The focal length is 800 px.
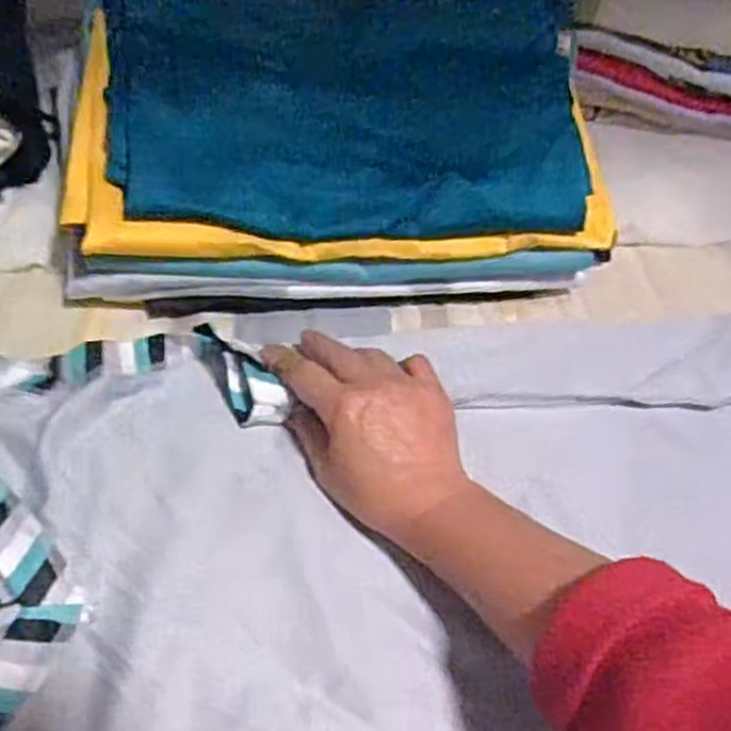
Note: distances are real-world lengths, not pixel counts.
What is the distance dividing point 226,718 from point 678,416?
1.096 ft

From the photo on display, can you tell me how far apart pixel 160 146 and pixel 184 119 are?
2.9 cm

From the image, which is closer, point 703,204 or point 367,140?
point 367,140

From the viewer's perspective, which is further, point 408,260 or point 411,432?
point 408,260

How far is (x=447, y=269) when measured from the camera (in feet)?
1.840

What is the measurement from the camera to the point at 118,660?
0.373 meters

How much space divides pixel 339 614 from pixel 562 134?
35.1cm

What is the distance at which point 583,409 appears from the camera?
1.668ft

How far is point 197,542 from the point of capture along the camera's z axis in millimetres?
415

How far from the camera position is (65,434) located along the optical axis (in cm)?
43.3

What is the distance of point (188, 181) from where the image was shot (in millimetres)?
495

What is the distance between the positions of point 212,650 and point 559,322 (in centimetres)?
33.5

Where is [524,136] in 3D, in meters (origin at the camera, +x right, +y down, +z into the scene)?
(0.106, -0.153, 0.550)

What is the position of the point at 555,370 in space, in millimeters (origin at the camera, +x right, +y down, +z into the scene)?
(127, 4, 544)

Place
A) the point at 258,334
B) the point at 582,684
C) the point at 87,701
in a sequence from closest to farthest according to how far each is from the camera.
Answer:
the point at 582,684 → the point at 87,701 → the point at 258,334

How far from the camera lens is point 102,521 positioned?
41.1 centimetres

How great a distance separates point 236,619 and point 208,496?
7.1cm

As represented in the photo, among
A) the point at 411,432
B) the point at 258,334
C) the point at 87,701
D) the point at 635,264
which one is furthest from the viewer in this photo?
the point at 635,264

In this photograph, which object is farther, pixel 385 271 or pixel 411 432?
pixel 385 271

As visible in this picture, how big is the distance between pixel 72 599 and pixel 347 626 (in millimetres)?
138

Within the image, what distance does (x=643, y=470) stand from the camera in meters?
0.488

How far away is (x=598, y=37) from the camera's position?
66.1 centimetres

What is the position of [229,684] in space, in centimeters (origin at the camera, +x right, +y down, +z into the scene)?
(-6.5, 15.3, 37.4)
